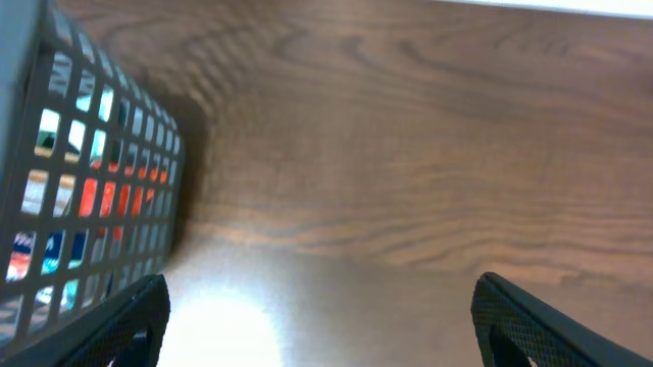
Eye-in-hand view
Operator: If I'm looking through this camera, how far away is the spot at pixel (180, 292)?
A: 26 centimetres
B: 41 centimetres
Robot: B
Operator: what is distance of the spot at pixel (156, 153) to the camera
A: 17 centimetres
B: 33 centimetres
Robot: B
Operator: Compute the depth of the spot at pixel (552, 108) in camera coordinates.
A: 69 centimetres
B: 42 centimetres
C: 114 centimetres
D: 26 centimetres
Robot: B
